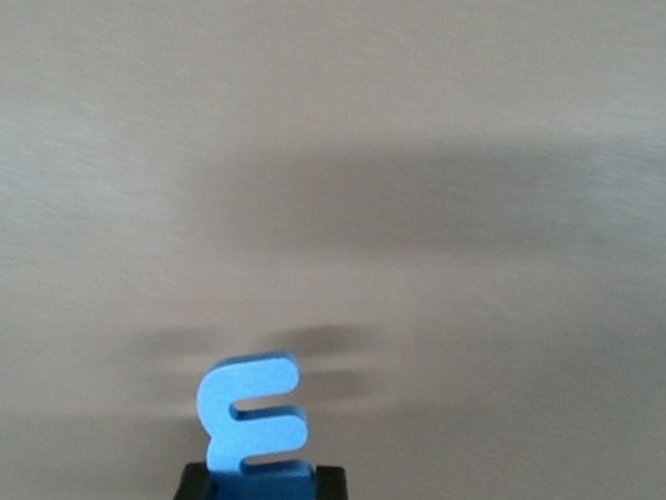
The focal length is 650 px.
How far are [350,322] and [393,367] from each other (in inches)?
0.76

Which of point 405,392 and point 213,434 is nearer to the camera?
point 213,434

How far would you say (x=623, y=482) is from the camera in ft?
0.670

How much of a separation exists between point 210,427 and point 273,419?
0.57 inches

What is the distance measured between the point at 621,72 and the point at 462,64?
4.7 centimetres

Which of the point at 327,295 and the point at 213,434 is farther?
the point at 327,295

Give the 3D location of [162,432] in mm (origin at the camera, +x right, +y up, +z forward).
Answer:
(-52, -55, 190)

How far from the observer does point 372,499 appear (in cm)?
19.8

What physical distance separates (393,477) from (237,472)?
0.069m

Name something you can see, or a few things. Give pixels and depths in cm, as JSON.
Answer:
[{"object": "blue letter", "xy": [252, 434], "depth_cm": 14.3}]

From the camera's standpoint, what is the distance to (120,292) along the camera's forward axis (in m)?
0.185

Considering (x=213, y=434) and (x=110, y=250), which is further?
(x=110, y=250)

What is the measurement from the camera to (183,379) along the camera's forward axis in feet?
0.621

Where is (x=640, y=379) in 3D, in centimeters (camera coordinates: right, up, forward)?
(9.5, -4.0, 20.1)

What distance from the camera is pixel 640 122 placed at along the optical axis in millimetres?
194

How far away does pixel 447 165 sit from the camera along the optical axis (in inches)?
7.49

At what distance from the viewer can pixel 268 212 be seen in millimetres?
187

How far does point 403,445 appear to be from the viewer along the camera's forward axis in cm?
19.7
